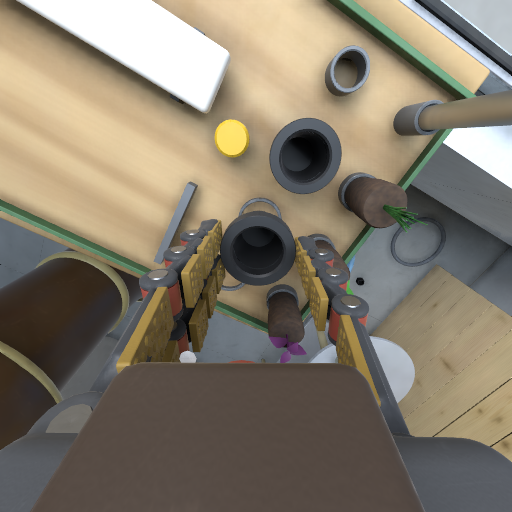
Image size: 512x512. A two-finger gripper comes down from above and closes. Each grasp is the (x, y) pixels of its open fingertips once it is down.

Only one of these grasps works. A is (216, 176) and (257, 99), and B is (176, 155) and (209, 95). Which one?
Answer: A

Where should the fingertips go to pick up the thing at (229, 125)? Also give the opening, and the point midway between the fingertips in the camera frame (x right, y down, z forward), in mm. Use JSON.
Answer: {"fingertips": [[233, 105], [234, 169]], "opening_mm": 50, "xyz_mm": [-19, -101, 225]}

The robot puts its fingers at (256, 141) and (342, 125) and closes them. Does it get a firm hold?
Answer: Yes

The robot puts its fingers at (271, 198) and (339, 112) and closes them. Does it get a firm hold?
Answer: Yes

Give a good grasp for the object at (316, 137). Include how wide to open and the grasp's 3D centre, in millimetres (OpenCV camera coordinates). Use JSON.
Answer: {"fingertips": [[283, 197], [320, 108]], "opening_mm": 74, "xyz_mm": [37, -83, 217]}

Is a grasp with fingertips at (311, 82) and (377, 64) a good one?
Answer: Yes

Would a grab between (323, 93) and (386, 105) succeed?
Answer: No

